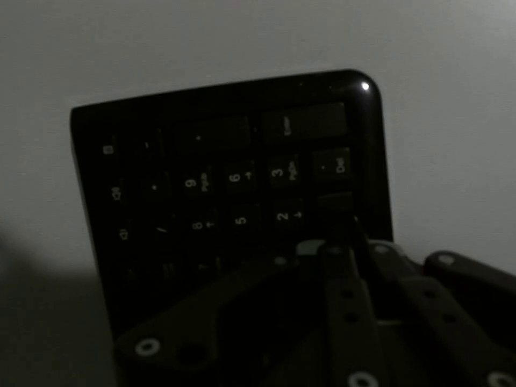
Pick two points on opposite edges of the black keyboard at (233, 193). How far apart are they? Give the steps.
True size ~ 13.7 cm
Endpoints: (89, 223), (385, 162)
Apparent size = sqrt((385 - 89)**2 + (223 - 162)**2) = 302 px
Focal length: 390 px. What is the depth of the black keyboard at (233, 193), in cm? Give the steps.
Depth = focal length * true size / apparent size = 390 * 13.7 / 302 = 17.7 cm
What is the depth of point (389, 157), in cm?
18.1
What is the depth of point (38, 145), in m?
0.207
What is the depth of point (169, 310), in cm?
9.8
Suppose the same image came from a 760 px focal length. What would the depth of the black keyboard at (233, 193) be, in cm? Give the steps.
Depth = focal length * true size / apparent size = 760 * 13.7 / 302 = 34.5 cm
